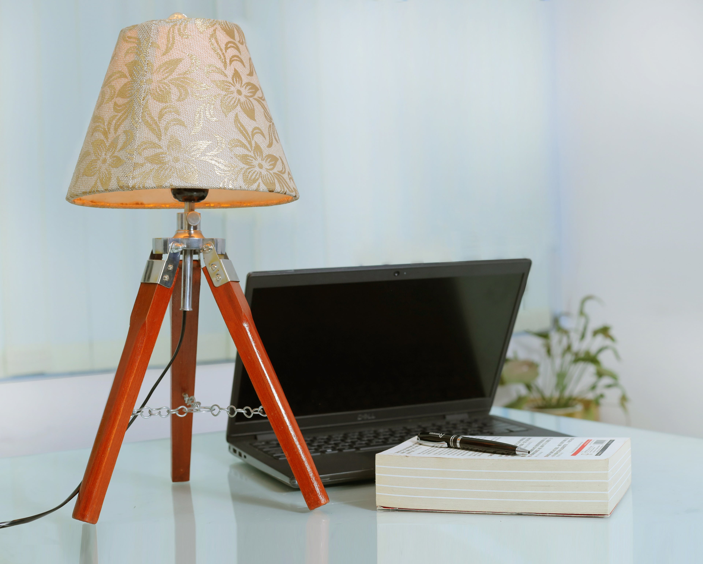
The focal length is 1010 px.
| the table lamp seen at [185, 164] measured width (centimeters) | 21 |
| the table lamp seen at [185, 164] ↔ the laptop seen at [379, 360] distance (centimeters) | 41 |
| the laptop seen at [379, 360] camera distance (centimeters) | 121 |
